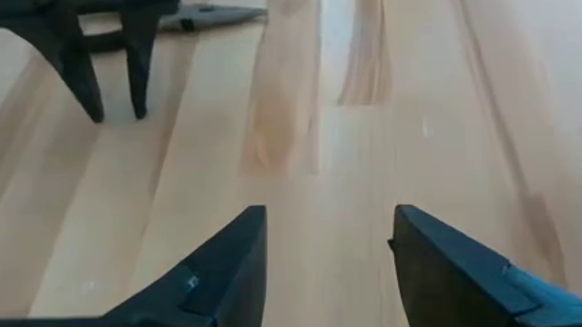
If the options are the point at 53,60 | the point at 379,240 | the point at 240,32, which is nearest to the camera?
the point at 379,240

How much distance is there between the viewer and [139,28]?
0.800 feet

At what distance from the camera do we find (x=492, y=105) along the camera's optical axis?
251mm

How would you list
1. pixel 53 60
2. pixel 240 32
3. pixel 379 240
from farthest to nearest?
pixel 240 32
pixel 53 60
pixel 379 240

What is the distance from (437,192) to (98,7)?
0.288 meters

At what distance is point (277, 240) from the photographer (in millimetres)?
220

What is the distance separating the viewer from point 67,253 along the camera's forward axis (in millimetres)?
230

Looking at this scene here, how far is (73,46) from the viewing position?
0.256m

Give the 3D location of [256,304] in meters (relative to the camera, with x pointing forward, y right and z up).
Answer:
(0.089, -0.007, -0.027)

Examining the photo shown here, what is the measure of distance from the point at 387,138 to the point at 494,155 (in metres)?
0.056

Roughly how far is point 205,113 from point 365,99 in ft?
0.316

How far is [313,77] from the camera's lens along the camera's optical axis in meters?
0.281

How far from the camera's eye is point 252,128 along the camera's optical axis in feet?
0.865

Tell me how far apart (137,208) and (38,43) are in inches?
3.96

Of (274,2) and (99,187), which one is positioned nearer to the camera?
(99,187)

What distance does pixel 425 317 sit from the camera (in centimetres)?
8.7

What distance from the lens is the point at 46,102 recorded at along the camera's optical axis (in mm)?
300

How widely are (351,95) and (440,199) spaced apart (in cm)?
8.4

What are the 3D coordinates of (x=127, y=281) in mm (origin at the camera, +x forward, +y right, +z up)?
(217, -77, -56)

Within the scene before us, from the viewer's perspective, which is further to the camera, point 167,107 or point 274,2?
point 274,2

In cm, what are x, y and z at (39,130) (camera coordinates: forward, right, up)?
(28.5, -15.6, 2.1)

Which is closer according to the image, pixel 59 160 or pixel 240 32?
pixel 59 160

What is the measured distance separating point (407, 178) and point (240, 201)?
8.7 centimetres
